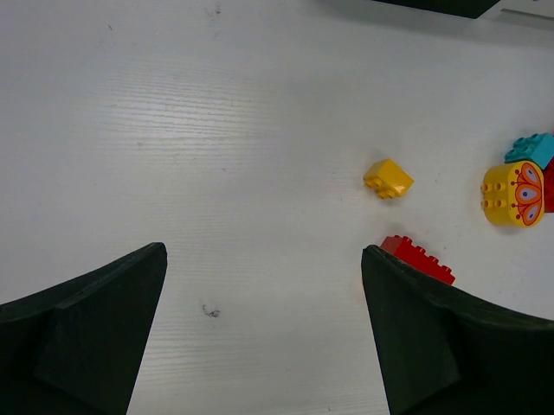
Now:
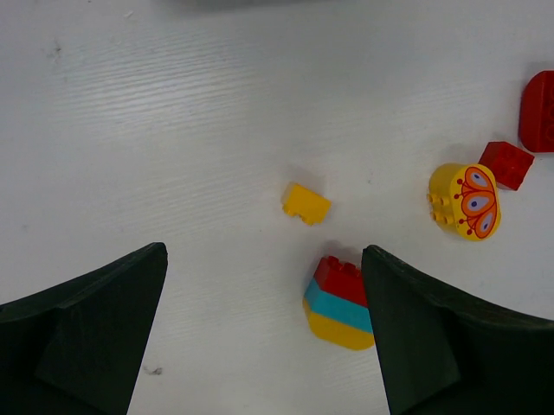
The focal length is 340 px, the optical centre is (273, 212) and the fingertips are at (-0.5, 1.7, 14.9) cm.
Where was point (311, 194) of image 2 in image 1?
[399, 170]
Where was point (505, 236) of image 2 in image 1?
[545, 229]
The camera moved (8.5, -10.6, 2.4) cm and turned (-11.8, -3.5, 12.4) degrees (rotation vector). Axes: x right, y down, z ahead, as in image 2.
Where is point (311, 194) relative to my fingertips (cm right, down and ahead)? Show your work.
In image 1: (399, 170)
Lens distortion: small
Corrected for the turn = (399, 170) rotated by (11.8, 3.5, -12.4) degrees = (410, 63)
Shift in y = 63 - 194 = -131 px
Pixels from centre = 63 - 212 = -149 px
Depth = (focal length * move down - pixels from centre * move ahead) / shift = (340 * (-10.6) - (-149) * 2.4) / (-131) = (-3604 - (-357.6)) / (-131) = -3246.4 / (-131) = 24.8 cm
Right of the camera = (x - centre x) * depth / focal length = (311 - 273) * 24.8 / 340 = 2.8 cm
Down from the camera = (y - centre y) * depth / focal length = (194 - 212) * 24.8 / 340 = -1.3 cm
Offset = (right, down, depth) - fingertips = (2.8, -1.3, 24.8) - (-0.5, 1.7, 14.9) = (3.3, -3.0, 9.9) cm
Would the fingertips close on that exact spot? no
